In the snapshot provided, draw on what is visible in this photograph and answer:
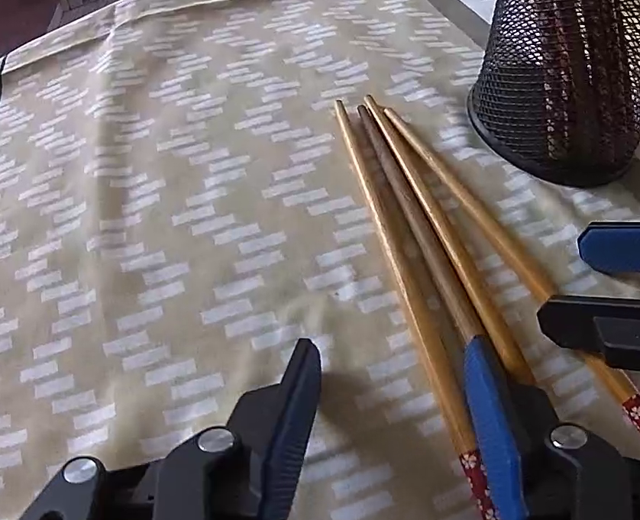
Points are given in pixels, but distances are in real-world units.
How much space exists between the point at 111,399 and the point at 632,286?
174 mm

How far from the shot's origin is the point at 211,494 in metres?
0.07

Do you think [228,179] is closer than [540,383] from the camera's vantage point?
No

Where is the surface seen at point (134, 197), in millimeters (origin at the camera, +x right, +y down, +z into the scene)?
(-72, -23, 170)

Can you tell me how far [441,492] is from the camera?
0.358 ft

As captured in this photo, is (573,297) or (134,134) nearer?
(573,297)

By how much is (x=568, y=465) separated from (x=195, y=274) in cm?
12.1

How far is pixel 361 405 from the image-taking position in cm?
12.5

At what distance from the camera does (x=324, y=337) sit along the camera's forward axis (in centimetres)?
13.7

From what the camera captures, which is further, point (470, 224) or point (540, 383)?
point (470, 224)

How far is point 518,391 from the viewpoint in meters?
0.09

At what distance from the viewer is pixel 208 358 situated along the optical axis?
0.13 metres

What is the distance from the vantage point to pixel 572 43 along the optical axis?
124 millimetres

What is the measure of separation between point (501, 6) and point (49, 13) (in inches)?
88.71

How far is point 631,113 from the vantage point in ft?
0.45

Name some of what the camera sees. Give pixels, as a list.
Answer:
- black mesh holder (589, 57)

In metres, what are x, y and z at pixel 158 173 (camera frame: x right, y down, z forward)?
(-0.065, -0.033, 0.176)

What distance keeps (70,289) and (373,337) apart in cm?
10.4
